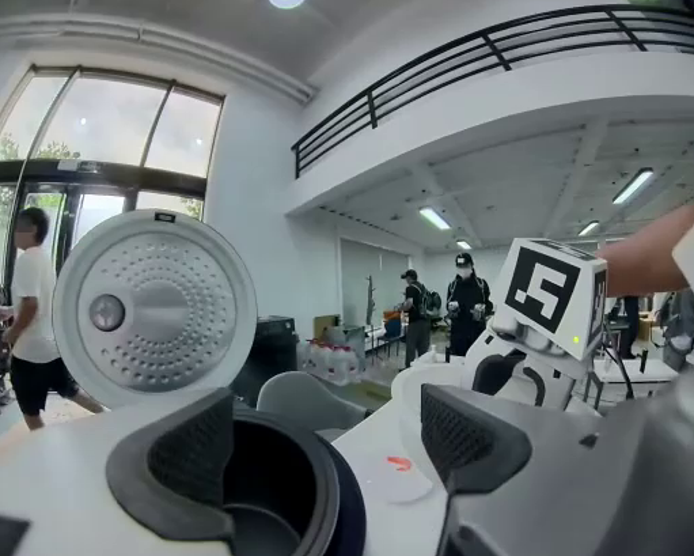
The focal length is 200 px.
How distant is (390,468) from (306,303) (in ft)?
10.986

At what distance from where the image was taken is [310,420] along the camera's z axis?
791 mm

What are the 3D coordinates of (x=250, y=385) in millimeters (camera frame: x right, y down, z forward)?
(-976, 1096, 1820)

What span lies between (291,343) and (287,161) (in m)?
3.180

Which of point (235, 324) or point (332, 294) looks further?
point (332, 294)

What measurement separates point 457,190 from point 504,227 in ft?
9.664

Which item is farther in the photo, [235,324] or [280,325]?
[280,325]

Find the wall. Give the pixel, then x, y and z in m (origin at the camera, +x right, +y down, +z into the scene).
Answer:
(264, 159), at (-1.379, -2.039, 3.122)

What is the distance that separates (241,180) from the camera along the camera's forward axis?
9.262 feet

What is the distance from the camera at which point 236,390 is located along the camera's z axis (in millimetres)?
1897

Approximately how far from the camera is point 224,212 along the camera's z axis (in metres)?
2.627

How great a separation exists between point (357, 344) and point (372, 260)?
2.494 meters

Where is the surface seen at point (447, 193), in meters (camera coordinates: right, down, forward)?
(1.608, -1.350, 3.055)

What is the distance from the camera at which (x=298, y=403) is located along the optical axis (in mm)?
789

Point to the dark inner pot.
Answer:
(254, 496)

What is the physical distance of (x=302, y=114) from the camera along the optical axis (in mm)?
3665

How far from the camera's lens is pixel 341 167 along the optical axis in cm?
249.8

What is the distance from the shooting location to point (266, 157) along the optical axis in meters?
3.157
